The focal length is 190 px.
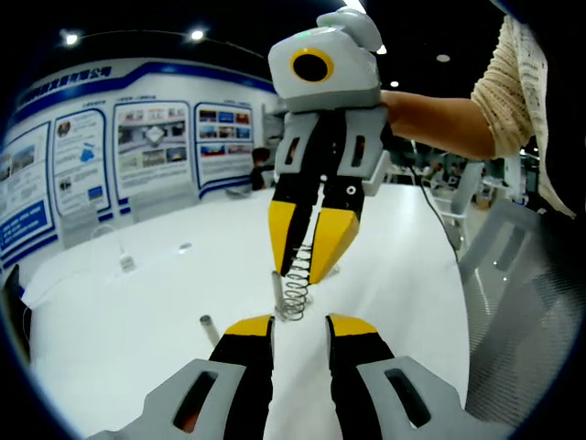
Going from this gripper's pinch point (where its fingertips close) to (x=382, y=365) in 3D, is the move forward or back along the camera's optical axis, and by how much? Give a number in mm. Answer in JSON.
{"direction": "back", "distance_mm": 64}

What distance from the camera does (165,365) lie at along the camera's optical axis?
13.2cm

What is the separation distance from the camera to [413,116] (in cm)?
16.3

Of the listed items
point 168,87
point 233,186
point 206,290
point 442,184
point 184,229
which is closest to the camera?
point 206,290

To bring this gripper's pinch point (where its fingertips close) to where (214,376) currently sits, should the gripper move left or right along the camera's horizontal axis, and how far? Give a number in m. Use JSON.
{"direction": "left", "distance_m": 0.032}

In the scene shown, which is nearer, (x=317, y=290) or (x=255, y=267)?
(x=317, y=290)

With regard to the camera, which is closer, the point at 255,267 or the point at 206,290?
the point at 206,290

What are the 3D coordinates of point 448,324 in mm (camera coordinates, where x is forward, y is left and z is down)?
(160, -188, 123)

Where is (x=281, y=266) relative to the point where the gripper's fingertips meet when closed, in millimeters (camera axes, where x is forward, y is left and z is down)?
(5, 12, -32)

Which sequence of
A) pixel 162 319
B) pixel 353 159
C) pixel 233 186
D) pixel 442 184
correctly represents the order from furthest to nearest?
pixel 442 184
pixel 233 186
pixel 162 319
pixel 353 159

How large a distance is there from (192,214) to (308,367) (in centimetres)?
85.7

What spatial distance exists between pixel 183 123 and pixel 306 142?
7.592 feet

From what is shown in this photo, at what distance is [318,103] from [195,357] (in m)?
0.265

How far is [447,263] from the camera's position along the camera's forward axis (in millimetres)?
289

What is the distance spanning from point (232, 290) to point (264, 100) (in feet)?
10.418

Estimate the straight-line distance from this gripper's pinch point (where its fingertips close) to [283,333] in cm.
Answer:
10.5

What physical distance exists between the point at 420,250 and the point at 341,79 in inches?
15.04

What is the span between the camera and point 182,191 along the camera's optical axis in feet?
3.211

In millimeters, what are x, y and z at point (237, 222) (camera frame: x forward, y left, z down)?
(633, 195, -8)

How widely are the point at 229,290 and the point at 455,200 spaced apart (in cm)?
140.9

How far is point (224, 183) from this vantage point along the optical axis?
2.380 m

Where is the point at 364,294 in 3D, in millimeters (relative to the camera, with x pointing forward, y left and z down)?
(252, -98, 99)

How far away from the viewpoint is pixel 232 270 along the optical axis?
0.336 meters

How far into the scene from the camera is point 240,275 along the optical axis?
320 mm

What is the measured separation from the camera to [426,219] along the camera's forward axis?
0.555 meters

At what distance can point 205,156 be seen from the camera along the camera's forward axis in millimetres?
2071

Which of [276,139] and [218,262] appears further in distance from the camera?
[276,139]
